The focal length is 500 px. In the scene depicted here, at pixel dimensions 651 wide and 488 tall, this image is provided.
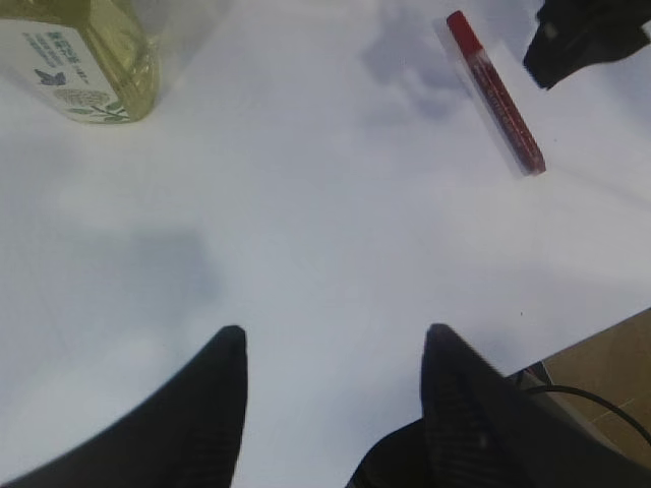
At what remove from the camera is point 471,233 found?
352 mm

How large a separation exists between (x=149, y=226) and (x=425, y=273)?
7.33 inches

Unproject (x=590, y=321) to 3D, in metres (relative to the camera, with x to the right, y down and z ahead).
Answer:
(0.188, 0.067, 0.357)

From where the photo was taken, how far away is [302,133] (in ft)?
1.13

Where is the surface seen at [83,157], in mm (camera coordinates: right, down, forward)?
(-154, -45, 321)

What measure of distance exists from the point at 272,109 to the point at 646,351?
1.32m

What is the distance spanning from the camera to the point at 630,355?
1.27 meters

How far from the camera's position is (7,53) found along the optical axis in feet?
0.74

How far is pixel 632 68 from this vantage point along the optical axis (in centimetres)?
38.9

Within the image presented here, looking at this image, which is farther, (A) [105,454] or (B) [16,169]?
(B) [16,169]

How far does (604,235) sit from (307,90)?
239 millimetres

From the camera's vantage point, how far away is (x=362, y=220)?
0.34 metres

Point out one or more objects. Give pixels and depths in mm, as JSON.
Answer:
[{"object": "glue", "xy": [498, 93], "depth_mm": 360}]

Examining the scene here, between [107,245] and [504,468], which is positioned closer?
[504,468]

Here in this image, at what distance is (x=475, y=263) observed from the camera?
13.78 inches

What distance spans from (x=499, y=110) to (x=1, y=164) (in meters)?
0.33

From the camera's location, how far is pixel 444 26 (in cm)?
37.0

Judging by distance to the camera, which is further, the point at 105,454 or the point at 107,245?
the point at 107,245
